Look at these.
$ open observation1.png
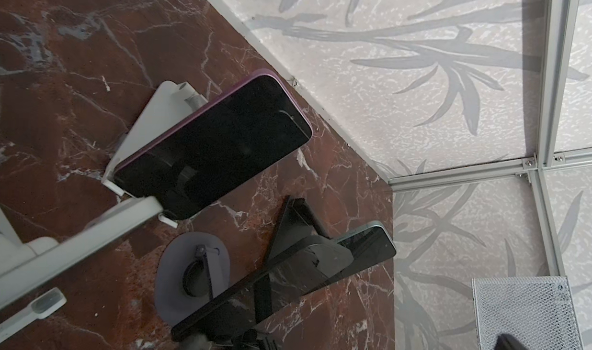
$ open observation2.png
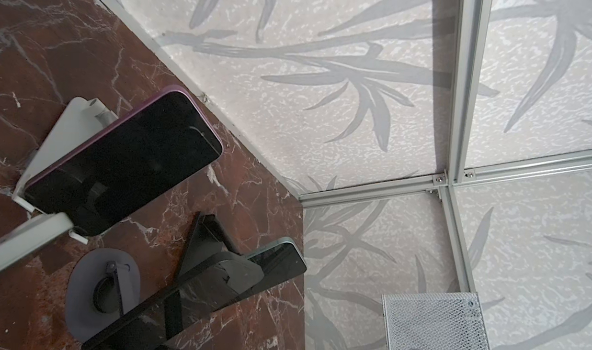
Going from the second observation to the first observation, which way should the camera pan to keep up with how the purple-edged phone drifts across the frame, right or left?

right

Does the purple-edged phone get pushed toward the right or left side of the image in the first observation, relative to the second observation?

right

